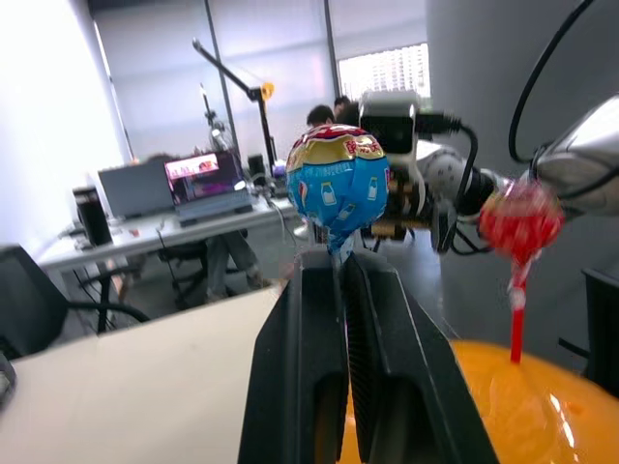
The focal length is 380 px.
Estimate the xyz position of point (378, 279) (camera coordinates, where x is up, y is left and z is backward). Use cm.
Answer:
(-1.0, -1.4, -7.7)

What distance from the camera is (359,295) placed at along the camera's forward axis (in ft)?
0.245

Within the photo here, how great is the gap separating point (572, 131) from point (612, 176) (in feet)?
0.187

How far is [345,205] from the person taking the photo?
8.8 cm

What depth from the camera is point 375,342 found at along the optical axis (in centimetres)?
6.3

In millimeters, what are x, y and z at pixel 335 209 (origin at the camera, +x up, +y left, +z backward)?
(5, -6, -88)

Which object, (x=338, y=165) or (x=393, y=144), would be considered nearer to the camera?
(x=338, y=165)

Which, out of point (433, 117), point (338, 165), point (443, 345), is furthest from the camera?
point (433, 117)

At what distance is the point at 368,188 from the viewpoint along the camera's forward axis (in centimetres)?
8.9

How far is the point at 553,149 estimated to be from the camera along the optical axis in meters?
0.330

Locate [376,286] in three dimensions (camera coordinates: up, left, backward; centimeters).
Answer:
(-1.1, -1.3, -7.5)

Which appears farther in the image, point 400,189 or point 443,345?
point 400,189

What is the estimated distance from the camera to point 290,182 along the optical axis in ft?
0.324

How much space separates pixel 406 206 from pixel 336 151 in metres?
0.241

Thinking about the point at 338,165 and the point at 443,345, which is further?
the point at 338,165

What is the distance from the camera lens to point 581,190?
1.004 ft

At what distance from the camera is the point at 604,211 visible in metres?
0.312

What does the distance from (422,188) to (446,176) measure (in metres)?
0.074

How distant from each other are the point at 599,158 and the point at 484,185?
97 millimetres

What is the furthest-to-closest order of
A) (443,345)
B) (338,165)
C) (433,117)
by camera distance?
(433,117)
(338,165)
(443,345)

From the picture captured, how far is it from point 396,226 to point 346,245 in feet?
0.831

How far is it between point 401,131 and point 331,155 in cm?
21.1

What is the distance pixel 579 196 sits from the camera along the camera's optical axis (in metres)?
0.310
